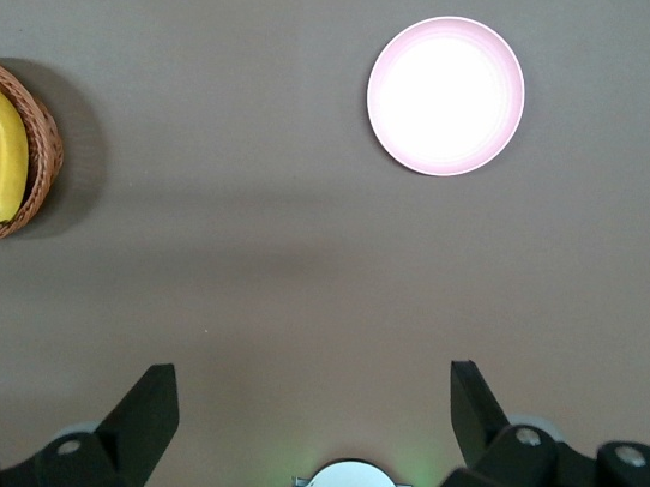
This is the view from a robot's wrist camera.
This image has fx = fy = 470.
If this photo were printed and then turned round through a half circle, which side would the pink plate at (446,91) be on, left or right?

left

If this photo were rotated a quarter turn clockwise, which part would the pink plate at (446,91) end up in, top or bottom?

bottom

